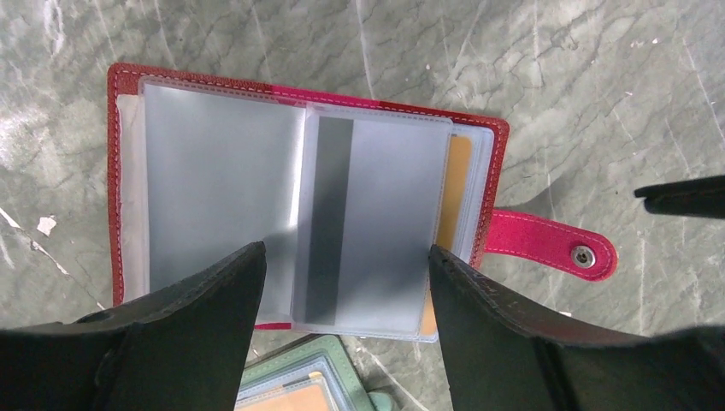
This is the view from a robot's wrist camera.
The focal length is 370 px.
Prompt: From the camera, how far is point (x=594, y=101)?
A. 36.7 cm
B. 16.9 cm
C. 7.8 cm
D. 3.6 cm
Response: B

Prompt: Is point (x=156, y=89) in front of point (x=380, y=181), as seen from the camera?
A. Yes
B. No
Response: A

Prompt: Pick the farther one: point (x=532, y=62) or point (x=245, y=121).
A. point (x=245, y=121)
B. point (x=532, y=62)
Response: B

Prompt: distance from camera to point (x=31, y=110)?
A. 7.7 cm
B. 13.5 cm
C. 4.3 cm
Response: B

